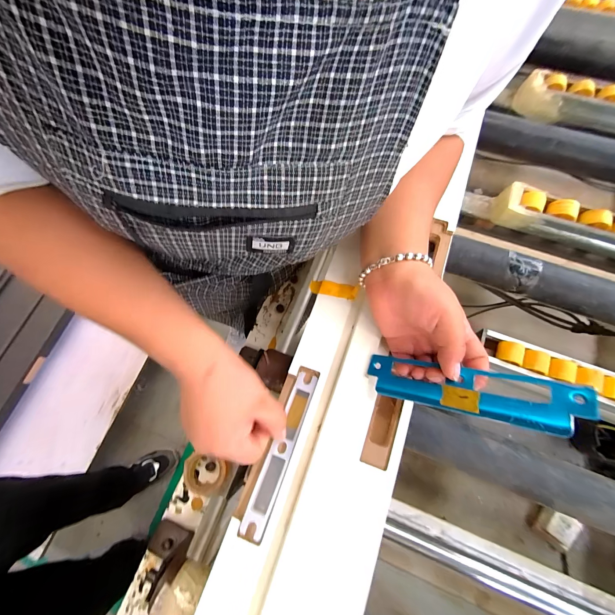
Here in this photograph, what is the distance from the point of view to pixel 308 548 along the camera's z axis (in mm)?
245

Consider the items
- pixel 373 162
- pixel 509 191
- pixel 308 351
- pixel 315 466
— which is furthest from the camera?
pixel 509 191

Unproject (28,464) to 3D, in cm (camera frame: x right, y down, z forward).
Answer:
(-96.7, 54.5, 94.7)

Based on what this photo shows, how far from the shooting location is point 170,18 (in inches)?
4.46

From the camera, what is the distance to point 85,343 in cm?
105.6

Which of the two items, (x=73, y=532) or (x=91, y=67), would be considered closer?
(x=91, y=67)

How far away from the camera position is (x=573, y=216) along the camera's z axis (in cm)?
39.8

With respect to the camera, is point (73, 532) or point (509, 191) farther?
point (73, 532)

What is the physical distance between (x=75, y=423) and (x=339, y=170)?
4.206 feet

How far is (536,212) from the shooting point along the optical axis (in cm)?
40.2

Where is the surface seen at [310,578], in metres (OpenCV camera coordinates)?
(0.003, 0.241, 0.239)

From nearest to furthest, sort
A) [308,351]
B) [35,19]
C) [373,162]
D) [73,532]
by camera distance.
[35,19], [373,162], [308,351], [73,532]

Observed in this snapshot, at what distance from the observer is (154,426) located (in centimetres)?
112.0

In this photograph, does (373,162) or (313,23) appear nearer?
(313,23)

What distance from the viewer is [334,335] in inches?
12.46

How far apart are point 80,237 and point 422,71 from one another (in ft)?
0.89

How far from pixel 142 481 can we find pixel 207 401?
110.6cm

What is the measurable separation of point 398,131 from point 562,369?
13.45 inches

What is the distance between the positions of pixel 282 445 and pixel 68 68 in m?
0.30

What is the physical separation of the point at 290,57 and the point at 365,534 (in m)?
0.35

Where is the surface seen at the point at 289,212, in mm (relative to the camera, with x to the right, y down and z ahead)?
(-12, -67, 197)

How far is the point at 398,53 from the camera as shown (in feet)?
0.50

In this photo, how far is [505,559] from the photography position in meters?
0.33
